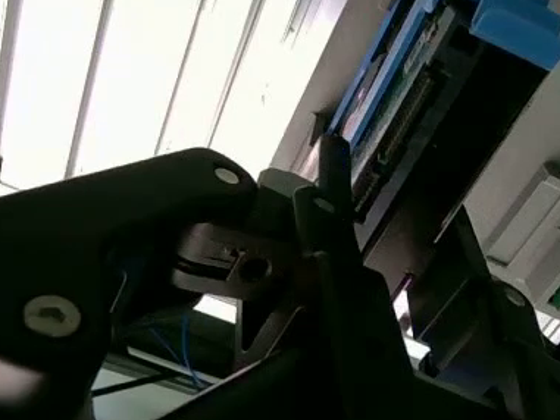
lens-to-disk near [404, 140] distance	0.12 metres
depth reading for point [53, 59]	0.29 metres
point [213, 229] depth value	0.11 metres
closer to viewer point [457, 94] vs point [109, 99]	Point [457, 94]
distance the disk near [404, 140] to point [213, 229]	0.05 metres
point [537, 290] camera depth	0.28 metres
